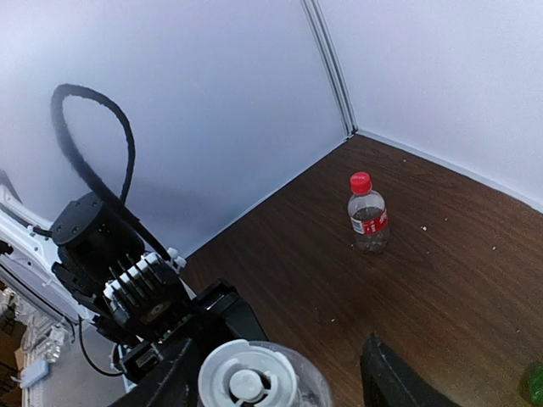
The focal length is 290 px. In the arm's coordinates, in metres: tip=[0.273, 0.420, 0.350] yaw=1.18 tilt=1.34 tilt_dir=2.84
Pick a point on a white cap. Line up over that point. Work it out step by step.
White cap: at (240, 373)
Going straight down, the gripper lands at: (299, 372)
Gap right in the image ≈ -0.027 m
Gap up in the image ≈ 0.002 m
Image right, in the arm's axes = (cos(yaw), sin(yaw)) = (cos(1.18), sin(1.18)) = (0.381, 0.925)
Image up, in the arm's axes = (-sin(yaw), cos(yaw)) = (-0.925, 0.381)
Move = gap right * image right + gap up * image up = -0.027 * (0.381, 0.925) + 0.002 * (-0.925, 0.381) = (-0.012, -0.024) m
Goal = tip + move = (0.273, 0.420) + (-0.012, -0.024) = (0.261, 0.396) m
Length of the move = sqrt((-0.012)^2 + (-0.024)^2) = 0.027 m
Already lined up (within 0.02 m)? 0.027 >= 0.02, so no
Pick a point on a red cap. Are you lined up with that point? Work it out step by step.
Red cap: at (361, 180)
Going straight down, the gripper lands at: (299, 372)
Gap right in the image ≈ 0.068 m
Gap up in the image ≈ 0.299 m
Image right, in the arm's axes = (cos(yaw), sin(yaw)) = (cos(1.18), sin(1.18)) = (0.381, 0.925)
Image up, in the arm's axes = (-sin(yaw), cos(yaw)) = (-0.925, 0.381)
Move = gap right * image right + gap up * image up = 0.068 * (0.381, 0.925) + 0.299 * (-0.925, 0.381) = (-0.251, 0.177) m
Goal = tip + move = (0.273, 0.420) + (-0.251, 0.177) = (0.022, 0.597) m
Length of the move = sqrt((-0.251)^2 + 0.177^2) = 0.307 m
Lined up (within 0.02 m)? 0.307 >= 0.02, so no
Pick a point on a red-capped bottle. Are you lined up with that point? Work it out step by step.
Red-capped bottle: at (366, 208)
Going straight down, the gripper lands at: (299, 372)
Gap right in the image ≈ 0.066 m
Gap up in the image ≈ 0.290 m
Image right, in the arm's axes = (cos(yaw), sin(yaw)) = (cos(1.18), sin(1.18)) = (0.381, 0.925)
Image up, in the arm's axes = (-sin(yaw), cos(yaw)) = (-0.925, 0.381)
Move = gap right * image right + gap up * image up = 0.066 * (0.381, 0.925) + 0.290 * (-0.925, 0.381) = (-0.243, 0.172) m
Goal = tip + move = (0.273, 0.420) + (-0.243, 0.172) = (0.030, 0.592) m
Length of the move = sqrt((-0.243)^2 + 0.172^2) = 0.298 m
Lined up (within 0.02 m)? 0.298 >= 0.02, so no
